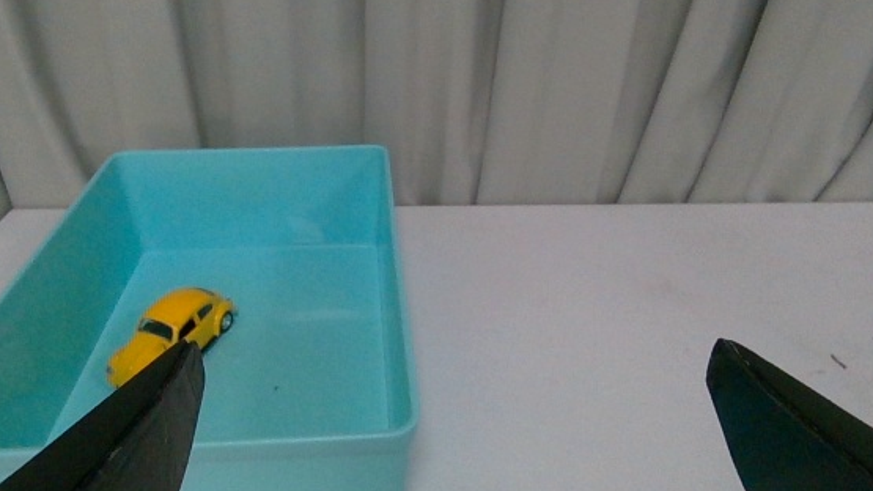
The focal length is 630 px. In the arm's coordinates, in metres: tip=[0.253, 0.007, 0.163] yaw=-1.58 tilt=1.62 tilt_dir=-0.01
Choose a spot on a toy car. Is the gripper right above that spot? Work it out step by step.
Toy car: at (170, 326)
Spot straight below the gripper: below the image
Offset right in the image ≈ -0.155 m
Offset up in the image ≈ 0.270 m
Image right, in the arm's axes = (cos(yaw), sin(yaw)) = (cos(-1.58), sin(-1.58)) = (-0.009, -1.000)
Image up, in the arm's axes = (-sin(yaw), cos(yaw)) = (1.000, -0.009)
Move = offset right × image right + offset up × image up = -0.155 × (-0.009, -1.000) + 0.270 × (1.000, -0.009) = (0.271, 0.153) m
Target = tip + move = (0.253, 0.007) + (0.271, 0.153) = (0.524, 0.160) m
Length of the move = √(0.271² + 0.153²) = 0.311 m
Lined up (within 0.02 m)? 0.311 ≥ 0.02, so no
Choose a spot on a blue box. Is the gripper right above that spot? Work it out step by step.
Blue box: at (400, 317)
Spot straight below the gripper: below the image
Offset right in the image ≈ 0.001 m
Offset up in the image ≈ 0.207 m
Image right, in the arm's axes = (cos(yaw), sin(yaw)) = (cos(-1.58), sin(-1.58)) = (-0.009, -1.000)
Image up, in the arm's axes = (-sin(yaw), cos(yaw)) = (1.000, -0.009)
Move = offset right × image right + offset up × image up = 0.001 × (-0.009, -1.000) + 0.207 × (1.000, -0.009) = (0.207, -0.003) m
Target = tip + move = (0.253, 0.007) + (0.207, -0.003) = (0.460, 0.004) m
Length of the move = √(0.207² + (-0.003)²) = 0.207 m
Lined up (within 0.02 m)? 0.207 ≥ 0.02, so no
